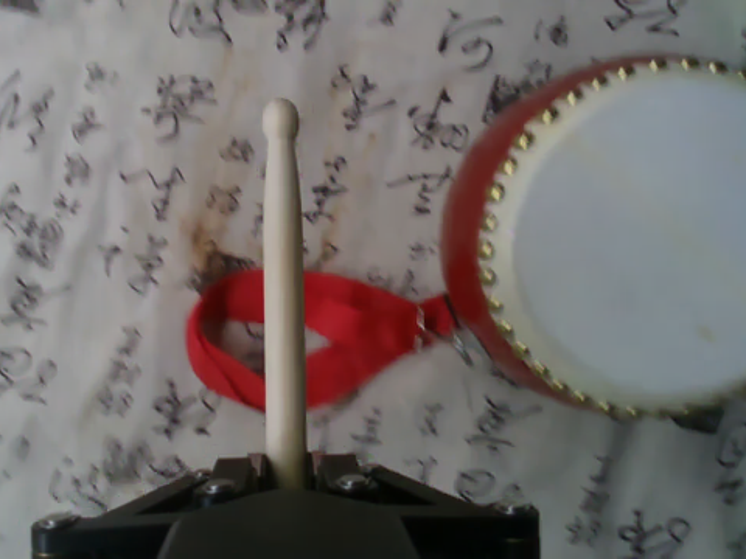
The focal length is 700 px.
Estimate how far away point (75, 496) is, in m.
0.452
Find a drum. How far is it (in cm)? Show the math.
Position in the image: (616, 222)
Opposite edges: (616, 61), (616, 413)
Apparent size = 413 − 61 = 352 px
Real size ≈ 16.0 cm
Depth = focal length × real size ÷ apparent size = 700 × 16.0 ÷ 352 = 31.8 cm
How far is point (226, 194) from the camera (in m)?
0.433
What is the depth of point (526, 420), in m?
0.434
